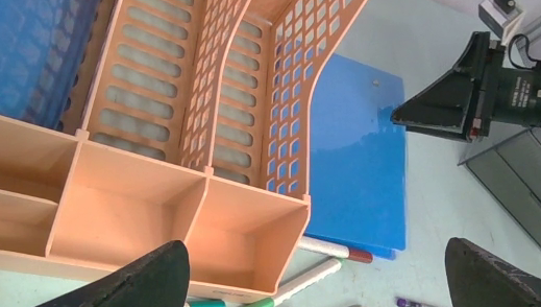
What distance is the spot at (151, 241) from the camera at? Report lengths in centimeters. Roughly 33.5 cm.
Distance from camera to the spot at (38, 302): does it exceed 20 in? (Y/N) N.
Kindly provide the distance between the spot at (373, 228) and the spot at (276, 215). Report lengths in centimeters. Roughly 15.9 cm.
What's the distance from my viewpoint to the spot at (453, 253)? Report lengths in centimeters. Roughly 13.0 cm.
